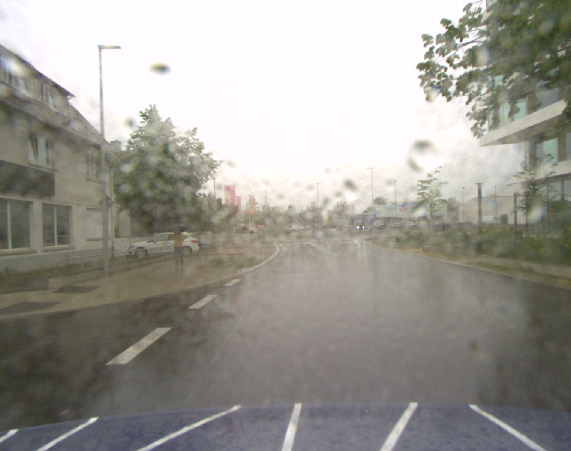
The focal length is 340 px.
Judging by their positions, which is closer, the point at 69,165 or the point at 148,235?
the point at 69,165

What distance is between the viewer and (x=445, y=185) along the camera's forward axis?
27.6 m

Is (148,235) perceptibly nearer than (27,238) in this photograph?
No

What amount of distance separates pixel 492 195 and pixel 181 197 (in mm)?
72702

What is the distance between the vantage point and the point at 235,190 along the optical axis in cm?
4806

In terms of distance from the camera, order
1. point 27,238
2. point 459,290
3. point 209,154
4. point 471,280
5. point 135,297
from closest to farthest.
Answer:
point 459,290 < point 135,297 < point 471,280 < point 27,238 < point 209,154

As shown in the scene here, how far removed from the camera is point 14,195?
13.5 meters

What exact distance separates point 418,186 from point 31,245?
26.8m

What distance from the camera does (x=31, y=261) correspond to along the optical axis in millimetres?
14300

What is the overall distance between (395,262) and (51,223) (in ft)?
56.6

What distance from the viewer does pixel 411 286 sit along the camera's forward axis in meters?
9.60

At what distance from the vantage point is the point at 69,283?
32.9 ft

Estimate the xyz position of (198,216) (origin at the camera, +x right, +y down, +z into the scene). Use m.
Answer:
(-7.62, -0.79, 30.73)

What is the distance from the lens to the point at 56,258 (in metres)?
15.8

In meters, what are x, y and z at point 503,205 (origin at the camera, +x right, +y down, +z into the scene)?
(49.29, -4.48, 74.83)

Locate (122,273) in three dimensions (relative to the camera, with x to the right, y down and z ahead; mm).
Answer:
(-6187, 1856, 13284)

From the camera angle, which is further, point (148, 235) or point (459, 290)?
point (148, 235)

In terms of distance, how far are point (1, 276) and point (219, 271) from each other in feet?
26.1

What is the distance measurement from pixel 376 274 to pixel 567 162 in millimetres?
19419

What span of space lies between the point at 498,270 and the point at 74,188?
19.0m

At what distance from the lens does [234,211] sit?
41363mm

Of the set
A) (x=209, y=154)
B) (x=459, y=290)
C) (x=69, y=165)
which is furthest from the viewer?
(x=209, y=154)

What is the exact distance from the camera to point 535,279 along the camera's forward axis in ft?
31.6
